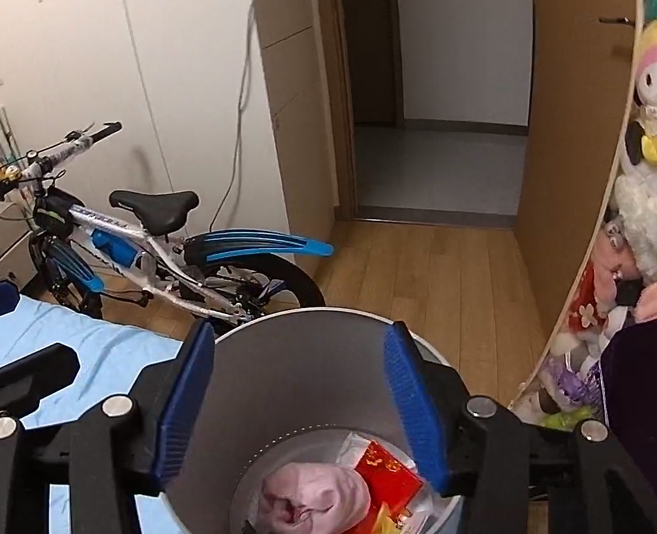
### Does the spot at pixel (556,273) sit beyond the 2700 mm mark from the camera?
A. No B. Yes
A

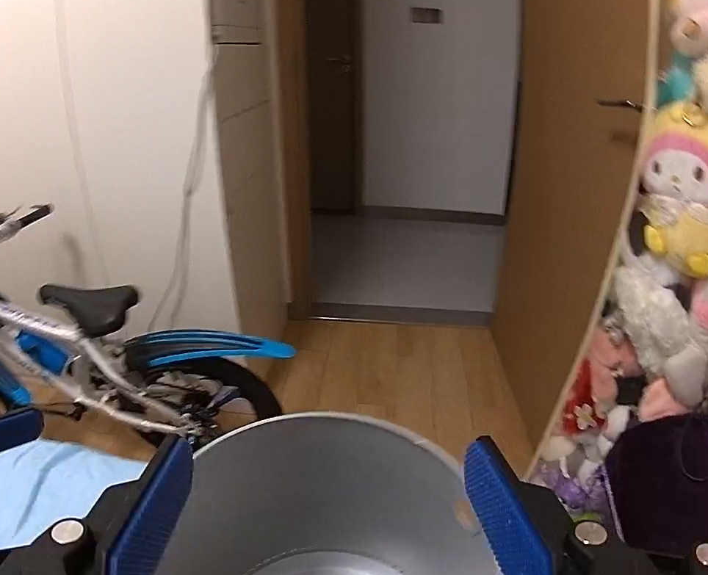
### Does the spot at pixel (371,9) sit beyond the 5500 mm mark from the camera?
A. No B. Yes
A

